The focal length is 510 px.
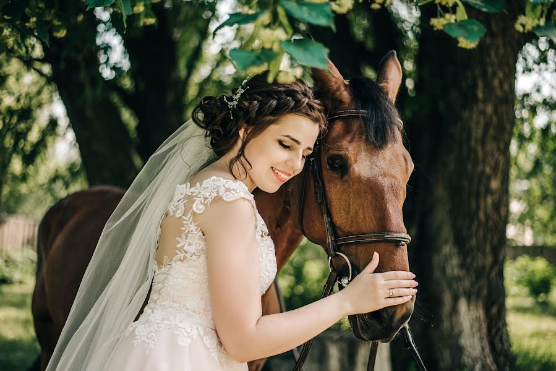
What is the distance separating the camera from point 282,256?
320 cm

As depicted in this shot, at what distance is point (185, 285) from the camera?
2.10 m

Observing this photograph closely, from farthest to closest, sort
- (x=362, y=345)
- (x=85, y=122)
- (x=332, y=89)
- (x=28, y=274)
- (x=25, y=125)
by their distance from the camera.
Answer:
(x=28, y=274), (x=25, y=125), (x=85, y=122), (x=362, y=345), (x=332, y=89)

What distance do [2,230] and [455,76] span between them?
19.5 meters

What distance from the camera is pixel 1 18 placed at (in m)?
2.84

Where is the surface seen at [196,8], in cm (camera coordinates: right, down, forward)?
(-95, -208, 604)

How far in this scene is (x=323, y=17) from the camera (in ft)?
5.23

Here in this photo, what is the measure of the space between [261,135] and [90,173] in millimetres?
4469

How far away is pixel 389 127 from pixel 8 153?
698 cm

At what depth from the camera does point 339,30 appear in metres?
5.50

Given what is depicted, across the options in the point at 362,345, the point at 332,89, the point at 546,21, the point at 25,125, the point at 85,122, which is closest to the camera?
the point at 546,21

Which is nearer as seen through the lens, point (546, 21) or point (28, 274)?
point (546, 21)

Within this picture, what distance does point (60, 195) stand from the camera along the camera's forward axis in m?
10.8

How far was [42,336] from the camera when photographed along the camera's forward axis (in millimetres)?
4430

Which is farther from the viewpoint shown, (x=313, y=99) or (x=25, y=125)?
(x=25, y=125)

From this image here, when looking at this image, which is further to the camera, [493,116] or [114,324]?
[493,116]

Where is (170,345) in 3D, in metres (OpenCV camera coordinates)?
(-0.43, 0.63, 2.03)

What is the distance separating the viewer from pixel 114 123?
622cm

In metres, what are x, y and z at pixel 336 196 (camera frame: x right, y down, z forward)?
(0.29, 0.06, 2.55)

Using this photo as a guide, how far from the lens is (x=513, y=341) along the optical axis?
7.81 m

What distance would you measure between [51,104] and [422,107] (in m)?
6.26

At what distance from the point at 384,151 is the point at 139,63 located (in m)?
5.37

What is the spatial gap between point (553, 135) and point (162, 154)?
6.00 metres
